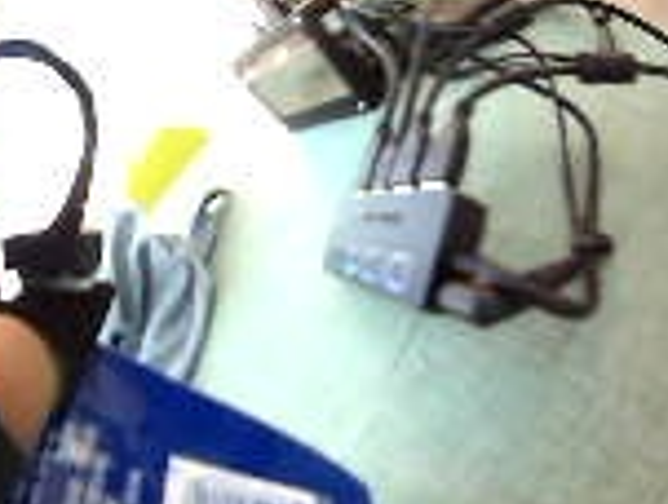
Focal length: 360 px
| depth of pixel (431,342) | 13 centimetres. |
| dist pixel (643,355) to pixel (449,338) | 7 centimetres. |
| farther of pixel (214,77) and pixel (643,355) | Pixel (214,77). |
